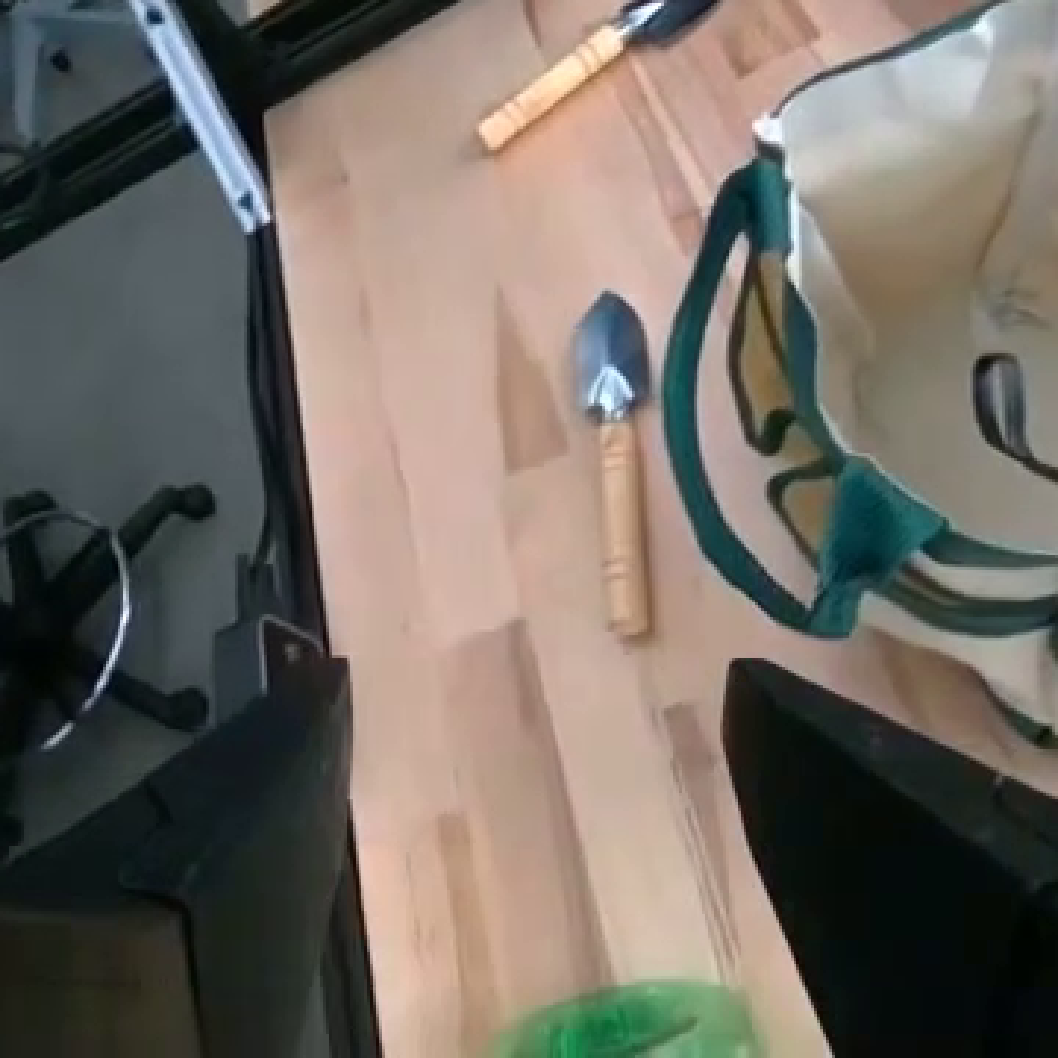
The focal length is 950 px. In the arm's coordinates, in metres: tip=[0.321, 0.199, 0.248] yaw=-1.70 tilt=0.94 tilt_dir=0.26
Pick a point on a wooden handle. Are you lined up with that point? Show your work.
Wooden handle: pixel (627, 562)
Where the gripper would land if lowered vertically: (864, 910)
Offset right in the image ≈ -0.066 m
Offset up in the image ≈ 0.136 m
Image right, in the arm's axes = (cos(yaw), sin(yaw)) = (cos(-1.70), sin(-1.70)) = (-0.129, -0.992)
Image up, in the arm's axes = (-sin(yaw), cos(yaw)) = (0.992, -0.129)
Move = offset right × image right + offset up × image up = -0.066 × (-0.129, -0.992) + 0.136 × (0.992, -0.129) = (0.143, 0.048) m
Target = tip + move = (0.321, 0.199) + (0.143, 0.048) = (0.464, 0.247) m
Length of the move = √(0.143² + 0.048²) = 0.151 m
Lined up (within 0.02 m)? 0.151 ≥ 0.02, so no
